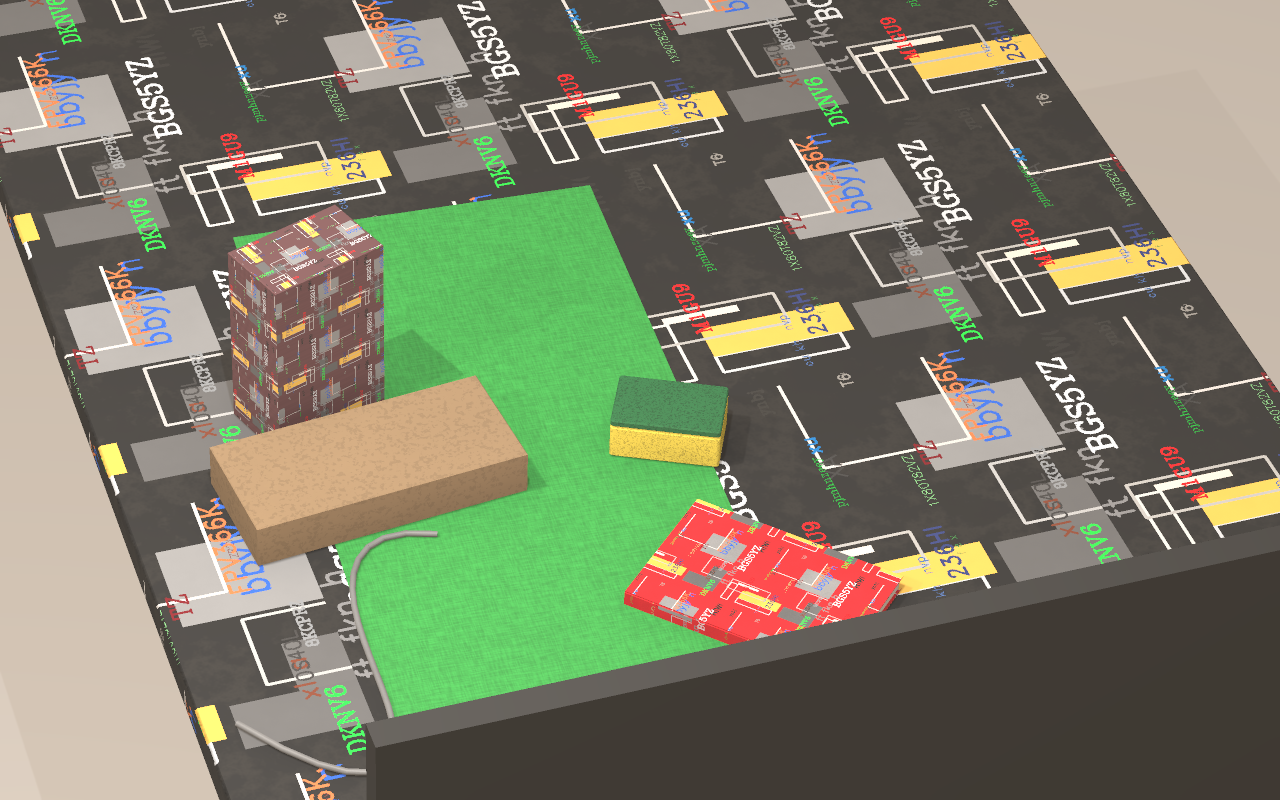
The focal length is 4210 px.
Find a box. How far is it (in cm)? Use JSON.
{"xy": [367, 469], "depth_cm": 316.9}
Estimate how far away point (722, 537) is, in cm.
316.2
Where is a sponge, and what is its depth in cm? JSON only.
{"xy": [668, 421], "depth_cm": 322.3}
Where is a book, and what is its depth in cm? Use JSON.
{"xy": [753, 579], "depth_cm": 312.8}
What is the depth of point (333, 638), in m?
3.084
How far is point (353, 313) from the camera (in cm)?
319.7
